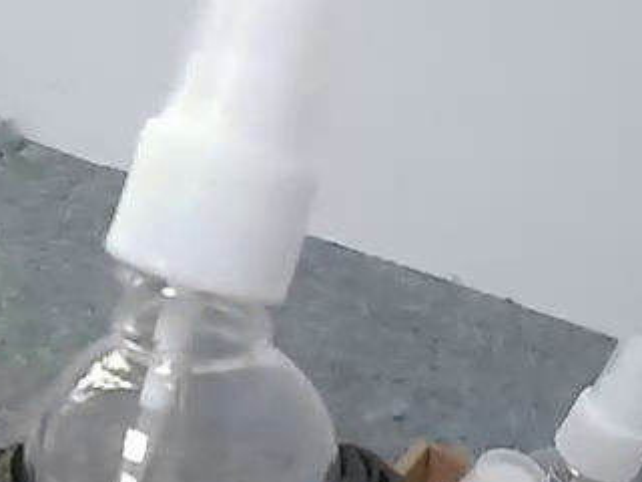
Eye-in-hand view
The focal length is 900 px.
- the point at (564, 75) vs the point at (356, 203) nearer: The point at (564, 75).
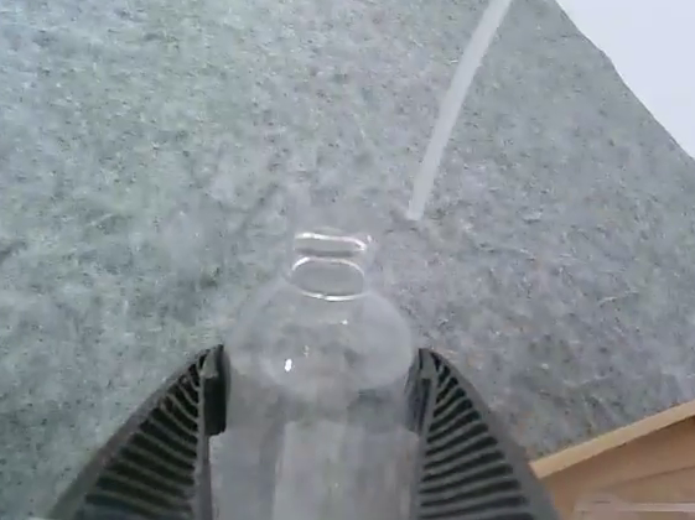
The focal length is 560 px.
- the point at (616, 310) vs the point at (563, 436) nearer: The point at (563, 436).
